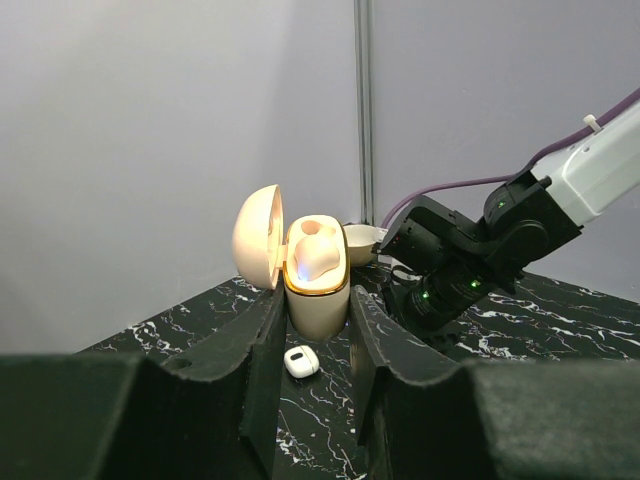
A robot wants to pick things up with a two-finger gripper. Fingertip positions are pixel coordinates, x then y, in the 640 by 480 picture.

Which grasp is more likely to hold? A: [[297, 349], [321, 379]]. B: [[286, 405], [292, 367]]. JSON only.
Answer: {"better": "A", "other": "finger_hits_object"}

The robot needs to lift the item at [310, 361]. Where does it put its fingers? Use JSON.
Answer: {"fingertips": [[287, 367], [326, 364]]}

